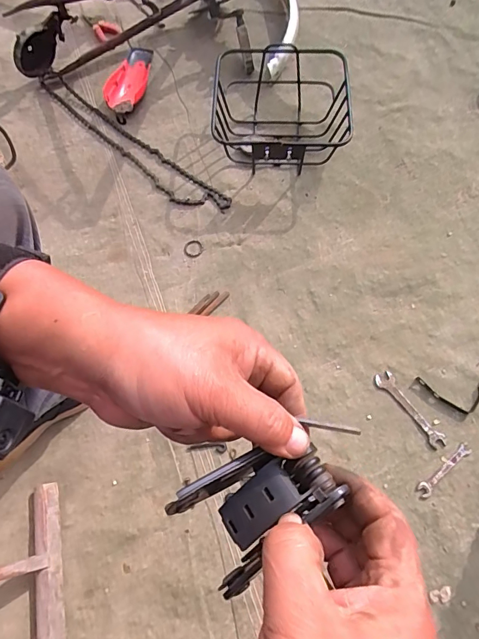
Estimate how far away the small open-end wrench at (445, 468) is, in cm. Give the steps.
Edges: (467, 446), (418, 496)
Physical span across the view ≈ 11.4 cm
Span in the image = √((467 − 418)² + (496 − 446)²) = 70 px
Focal length ≈ 410 px
Depth = focal length × physical span ÷ span in the image = 410 × 11.4 ÷ 70 = 66.8 cm
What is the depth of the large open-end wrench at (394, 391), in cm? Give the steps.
Edges: (378, 373), (441, 447)
Physical span across the view ≈ 16.7 cm
Span in the image = √((441 − 378)² + (447 − 373)²) = 97 px
Depth = focal length × physical span ÷ span in the image = 410 × 16.7 ÷ 97 = 70.6 cm
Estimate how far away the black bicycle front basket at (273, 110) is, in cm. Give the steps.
Edges: (211, 110), (352, 111)
Physical span across the view ≈ 28.6 cm
Span in the image = √((352 − 211)² + (111 − 110)²) = 141 px
Depth = focal length × physical span ÷ span in the image = 410 × 28.6 ÷ 141 = 83.2 cm
